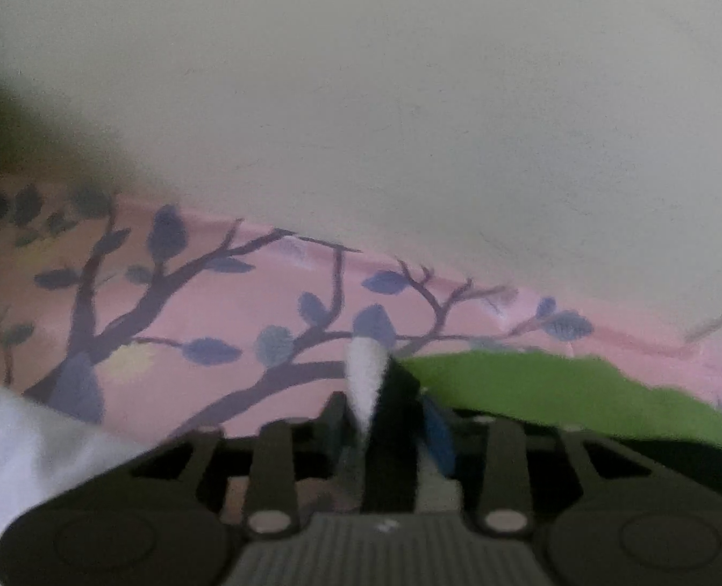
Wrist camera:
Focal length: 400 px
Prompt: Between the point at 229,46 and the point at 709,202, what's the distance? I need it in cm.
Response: 33.9

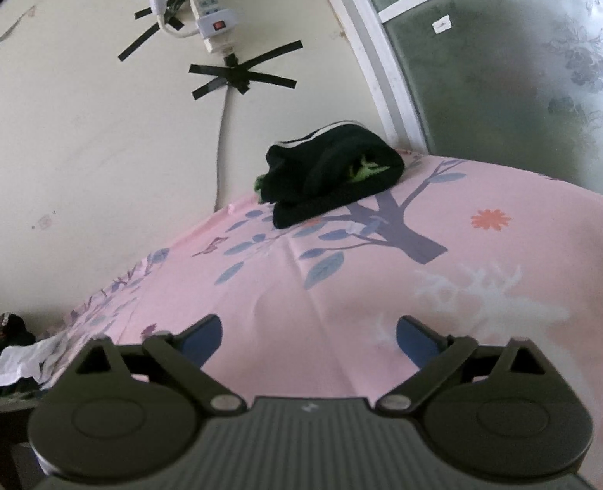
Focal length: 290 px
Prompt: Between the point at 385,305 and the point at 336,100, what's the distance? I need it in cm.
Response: 49.6

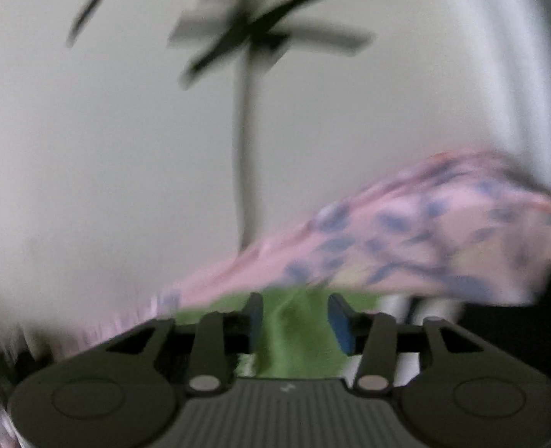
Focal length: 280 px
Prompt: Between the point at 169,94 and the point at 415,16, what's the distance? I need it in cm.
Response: 31.9

